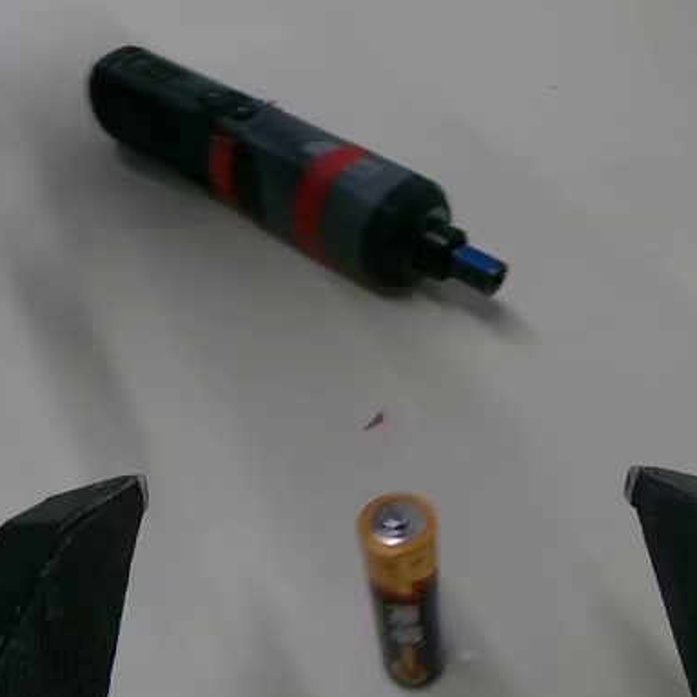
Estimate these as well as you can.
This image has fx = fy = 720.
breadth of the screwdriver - 3 cm
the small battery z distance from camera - 12 cm
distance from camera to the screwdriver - 22 cm
